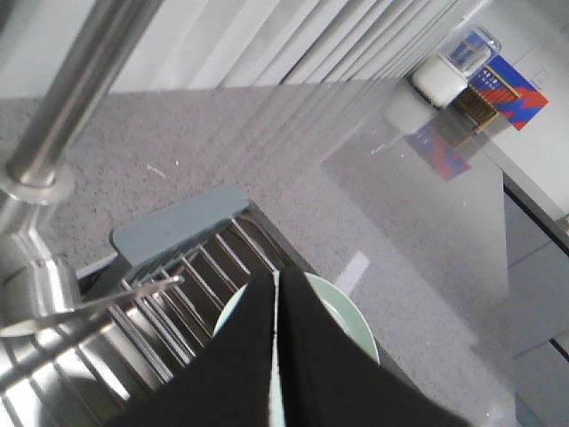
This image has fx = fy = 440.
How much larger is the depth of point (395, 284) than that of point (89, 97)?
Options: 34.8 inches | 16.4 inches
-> 16.4 inches
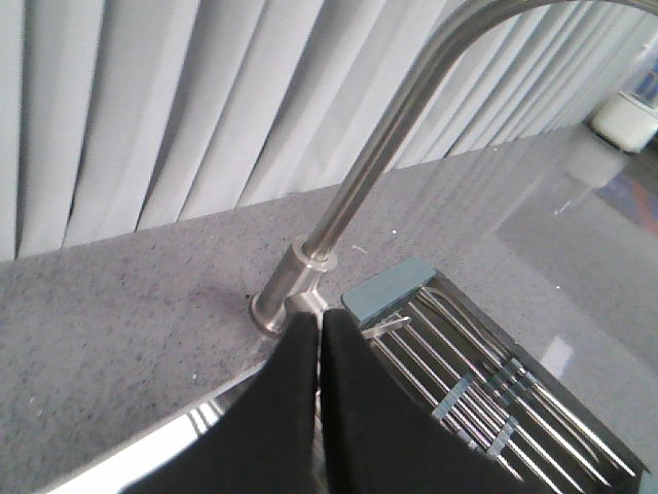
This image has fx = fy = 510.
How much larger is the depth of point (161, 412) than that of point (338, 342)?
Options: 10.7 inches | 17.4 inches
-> 10.7 inches
